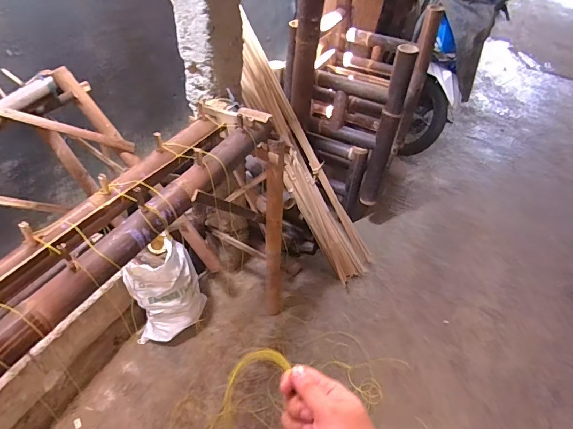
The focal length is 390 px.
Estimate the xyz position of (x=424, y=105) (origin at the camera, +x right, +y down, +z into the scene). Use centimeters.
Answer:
(80.4, -63.6, 227.7)

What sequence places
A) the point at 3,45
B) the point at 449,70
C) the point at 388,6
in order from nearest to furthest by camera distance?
1. the point at 3,45
2. the point at 449,70
3. the point at 388,6

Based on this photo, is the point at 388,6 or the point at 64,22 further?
the point at 388,6

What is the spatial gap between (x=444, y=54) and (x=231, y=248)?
1.544 m

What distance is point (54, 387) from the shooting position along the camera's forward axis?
132.0 centimetres

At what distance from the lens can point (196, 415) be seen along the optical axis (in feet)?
4.453

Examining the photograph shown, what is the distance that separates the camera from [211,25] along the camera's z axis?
1.112 metres

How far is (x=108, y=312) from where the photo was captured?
1.424m

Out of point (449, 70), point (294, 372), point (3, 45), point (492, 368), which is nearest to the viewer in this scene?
point (294, 372)

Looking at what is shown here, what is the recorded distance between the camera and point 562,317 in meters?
1.789

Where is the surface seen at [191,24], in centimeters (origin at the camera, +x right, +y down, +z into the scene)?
(-27.6, -55.1, 112.5)

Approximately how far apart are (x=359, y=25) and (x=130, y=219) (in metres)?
2.133

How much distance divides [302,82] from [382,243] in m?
0.898

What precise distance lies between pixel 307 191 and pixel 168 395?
97.4 cm

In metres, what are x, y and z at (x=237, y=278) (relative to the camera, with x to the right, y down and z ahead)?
(-0.226, 0.298, 1.792)

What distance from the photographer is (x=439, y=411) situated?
4.772 feet

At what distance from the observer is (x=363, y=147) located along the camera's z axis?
1744mm

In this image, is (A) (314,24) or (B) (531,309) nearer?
(A) (314,24)

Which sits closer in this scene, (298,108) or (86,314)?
(86,314)

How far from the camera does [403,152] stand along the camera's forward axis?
255.9 centimetres

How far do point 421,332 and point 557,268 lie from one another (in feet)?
2.874

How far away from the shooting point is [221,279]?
177.1 centimetres

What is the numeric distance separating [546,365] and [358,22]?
6.763 ft
